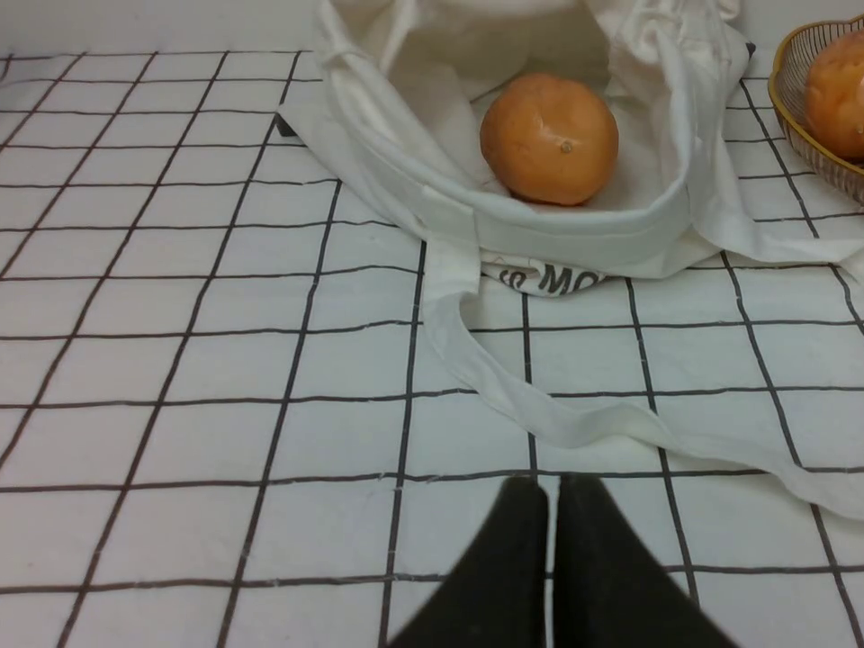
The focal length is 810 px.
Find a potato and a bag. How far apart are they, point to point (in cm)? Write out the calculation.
Potato: at (549, 138), depth ≈ 36.4 cm
Bag: at (577, 224), depth ≈ 32.7 cm
Difference across the image ≈ 4.5 cm
Depth difference = 36.4 − 32.7 = 3.7 cm
Straight-line distance = √(difference across the image² + depth difference²) = √(4.5² + 3.7²) = 5.8 cm
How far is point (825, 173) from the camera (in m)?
0.401
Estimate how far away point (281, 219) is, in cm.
40.5
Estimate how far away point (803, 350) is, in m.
0.340
